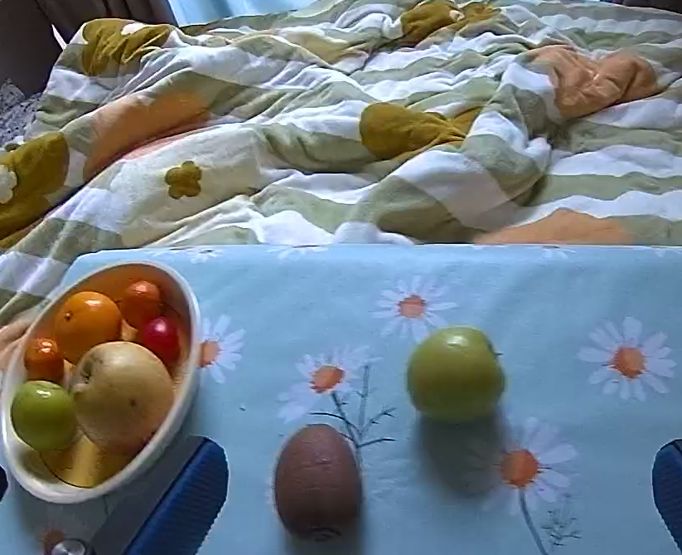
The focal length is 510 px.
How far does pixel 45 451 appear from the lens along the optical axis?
1.095ft

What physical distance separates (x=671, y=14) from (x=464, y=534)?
1.257m

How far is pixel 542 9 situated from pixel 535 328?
99.2cm

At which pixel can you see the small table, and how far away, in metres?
(601,282), 0.319 metres

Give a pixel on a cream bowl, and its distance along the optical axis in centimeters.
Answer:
[182,390], 30.5 centimeters

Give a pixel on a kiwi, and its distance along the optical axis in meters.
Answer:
[319, 481], 0.247 meters

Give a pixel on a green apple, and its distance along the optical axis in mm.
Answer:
(456, 375), 256 mm

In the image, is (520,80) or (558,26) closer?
(520,80)

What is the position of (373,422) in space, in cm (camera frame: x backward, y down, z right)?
(-29.9, 8.7, 1.8)

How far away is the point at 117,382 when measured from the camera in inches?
11.26

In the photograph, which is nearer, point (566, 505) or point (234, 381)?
point (566, 505)

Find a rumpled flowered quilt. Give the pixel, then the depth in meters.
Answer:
(418, 133), 0.715 meters

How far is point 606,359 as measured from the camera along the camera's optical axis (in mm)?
283

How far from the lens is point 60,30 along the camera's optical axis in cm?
137.8

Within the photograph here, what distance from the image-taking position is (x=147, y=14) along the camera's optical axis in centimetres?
136.0

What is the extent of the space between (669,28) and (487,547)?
3.688ft

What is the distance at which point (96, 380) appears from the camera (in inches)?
11.23

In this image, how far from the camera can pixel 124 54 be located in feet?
3.211

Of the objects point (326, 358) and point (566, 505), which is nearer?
point (566, 505)

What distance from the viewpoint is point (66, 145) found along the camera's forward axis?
33.88 inches

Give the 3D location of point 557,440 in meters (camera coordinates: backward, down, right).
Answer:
(-0.260, 0.093, 0.121)

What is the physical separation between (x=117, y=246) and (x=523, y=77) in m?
0.701
